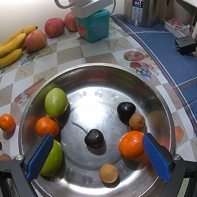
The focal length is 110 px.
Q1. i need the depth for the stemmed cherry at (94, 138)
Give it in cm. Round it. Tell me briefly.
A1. About 14 cm.

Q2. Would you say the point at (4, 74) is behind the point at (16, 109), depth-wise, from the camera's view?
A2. Yes.

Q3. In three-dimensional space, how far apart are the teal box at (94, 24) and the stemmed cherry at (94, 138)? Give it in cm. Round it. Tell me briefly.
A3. ~26 cm

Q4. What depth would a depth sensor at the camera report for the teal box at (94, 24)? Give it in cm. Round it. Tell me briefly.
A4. Close to 24 cm.

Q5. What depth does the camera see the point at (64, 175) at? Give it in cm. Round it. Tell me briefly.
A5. Maybe 14 cm.

